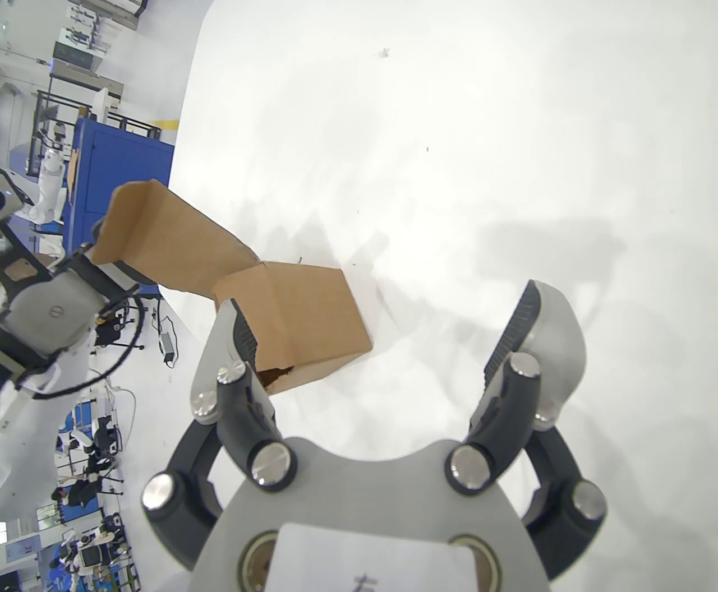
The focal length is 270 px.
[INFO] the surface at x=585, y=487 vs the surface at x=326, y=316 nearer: The surface at x=585, y=487
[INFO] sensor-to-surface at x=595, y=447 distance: 14.0 centimeters
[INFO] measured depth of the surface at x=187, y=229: 17.6 centimeters
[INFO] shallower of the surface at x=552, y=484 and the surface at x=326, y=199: The surface at x=552, y=484
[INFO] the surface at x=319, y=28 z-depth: 27.9 centimeters
